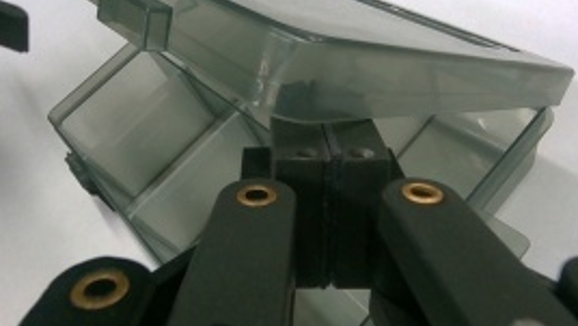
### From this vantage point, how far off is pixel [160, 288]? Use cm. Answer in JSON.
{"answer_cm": 6.3}

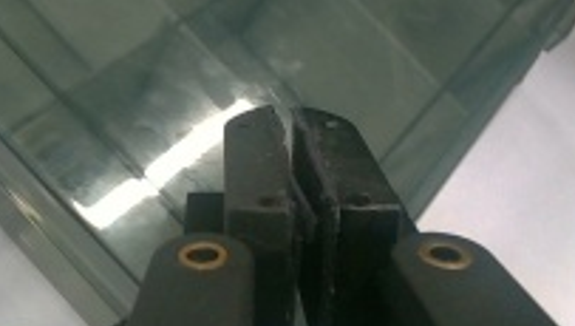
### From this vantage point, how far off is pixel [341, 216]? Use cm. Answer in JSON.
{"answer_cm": 7.7}

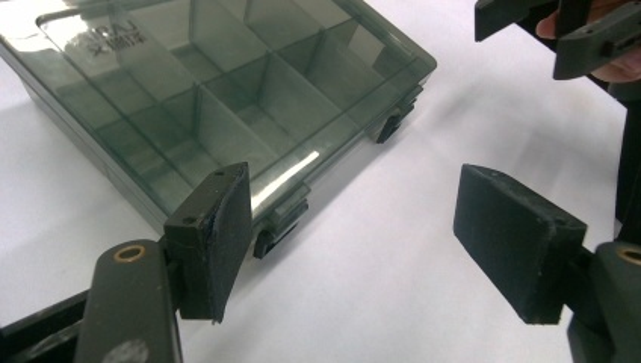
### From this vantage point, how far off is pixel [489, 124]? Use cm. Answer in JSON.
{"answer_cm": 29.6}

